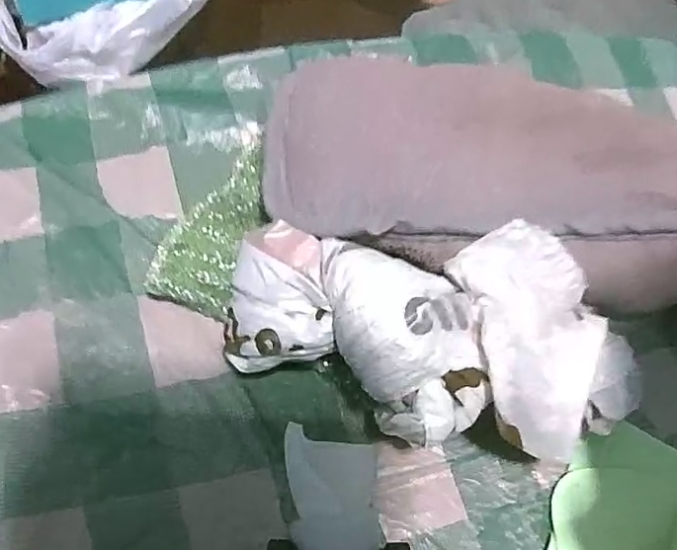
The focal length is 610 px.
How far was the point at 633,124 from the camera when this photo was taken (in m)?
0.221

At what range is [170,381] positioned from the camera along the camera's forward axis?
187 millimetres

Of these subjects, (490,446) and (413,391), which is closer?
(413,391)

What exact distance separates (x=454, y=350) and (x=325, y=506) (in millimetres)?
68

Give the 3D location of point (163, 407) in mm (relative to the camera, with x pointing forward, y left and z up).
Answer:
(181, 55, -40)

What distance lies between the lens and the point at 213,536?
163 millimetres

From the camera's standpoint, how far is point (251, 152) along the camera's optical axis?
23.5 centimetres

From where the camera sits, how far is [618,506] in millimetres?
187

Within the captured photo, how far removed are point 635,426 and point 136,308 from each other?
0.188 metres

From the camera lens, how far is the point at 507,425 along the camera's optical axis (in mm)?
163

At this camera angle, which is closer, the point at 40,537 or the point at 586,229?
the point at 40,537

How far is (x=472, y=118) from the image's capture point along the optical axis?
21.8cm

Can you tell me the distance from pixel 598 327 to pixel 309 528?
112 millimetres

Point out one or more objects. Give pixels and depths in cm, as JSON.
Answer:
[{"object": "pale translucent sheet", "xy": [332, 517], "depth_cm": 11.0}]

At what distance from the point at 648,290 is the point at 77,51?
377 mm

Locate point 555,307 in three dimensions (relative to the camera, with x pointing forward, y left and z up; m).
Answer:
(0.176, -0.066, -0.008)

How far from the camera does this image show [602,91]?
0.288m

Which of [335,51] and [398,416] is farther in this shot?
[335,51]
